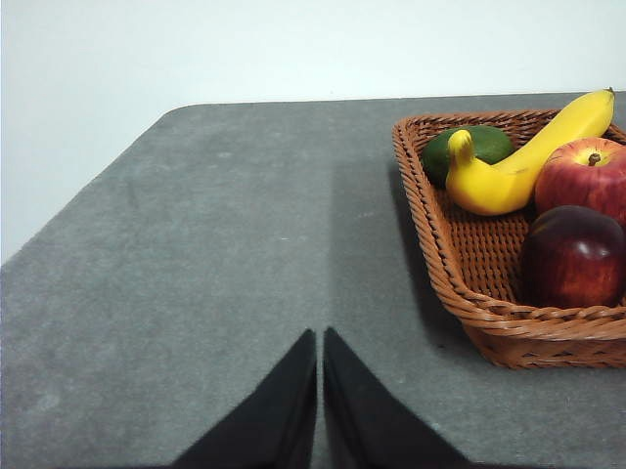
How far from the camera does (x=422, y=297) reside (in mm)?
310

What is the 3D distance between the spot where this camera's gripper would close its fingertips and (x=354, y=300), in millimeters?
190

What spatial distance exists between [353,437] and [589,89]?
0.80 m

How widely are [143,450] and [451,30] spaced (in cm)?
65.9

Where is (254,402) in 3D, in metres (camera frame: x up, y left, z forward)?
(-0.032, 0.012, 0.084)

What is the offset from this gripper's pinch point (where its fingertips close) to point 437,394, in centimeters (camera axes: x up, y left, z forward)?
(-5.8, -6.3, 12.1)

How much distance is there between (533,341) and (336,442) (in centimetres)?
16.1

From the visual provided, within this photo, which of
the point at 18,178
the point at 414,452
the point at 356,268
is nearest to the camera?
the point at 414,452

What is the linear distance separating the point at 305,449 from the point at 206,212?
0.35 m

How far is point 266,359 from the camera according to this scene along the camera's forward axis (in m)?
0.27

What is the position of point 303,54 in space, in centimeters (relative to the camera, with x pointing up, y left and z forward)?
(27.5, 2.5, 67.5)

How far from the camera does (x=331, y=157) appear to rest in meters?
0.52

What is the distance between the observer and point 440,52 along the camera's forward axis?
0.67 meters

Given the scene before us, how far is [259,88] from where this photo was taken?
2.304 ft

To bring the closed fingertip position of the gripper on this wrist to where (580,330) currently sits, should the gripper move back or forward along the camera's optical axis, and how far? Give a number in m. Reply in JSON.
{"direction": "forward", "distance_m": 0.077}

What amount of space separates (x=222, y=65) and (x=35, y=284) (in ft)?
1.51

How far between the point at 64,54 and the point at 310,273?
59.6 cm

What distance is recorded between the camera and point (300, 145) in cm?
56.4

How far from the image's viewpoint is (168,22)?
0.66m

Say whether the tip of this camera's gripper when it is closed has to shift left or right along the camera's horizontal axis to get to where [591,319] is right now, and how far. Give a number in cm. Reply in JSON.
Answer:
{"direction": "right", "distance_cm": 12.3}

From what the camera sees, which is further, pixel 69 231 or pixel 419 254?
pixel 69 231

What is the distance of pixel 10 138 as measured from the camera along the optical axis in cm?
74.5

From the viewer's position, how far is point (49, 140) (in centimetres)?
74.8

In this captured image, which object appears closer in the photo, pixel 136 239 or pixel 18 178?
pixel 136 239

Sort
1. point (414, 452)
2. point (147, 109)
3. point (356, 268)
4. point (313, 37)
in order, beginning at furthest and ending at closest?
point (147, 109)
point (313, 37)
point (356, 268)
point (414, 452)

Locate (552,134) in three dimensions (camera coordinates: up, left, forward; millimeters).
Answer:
(83, -191, 369)

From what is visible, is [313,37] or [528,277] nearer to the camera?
[528,277]
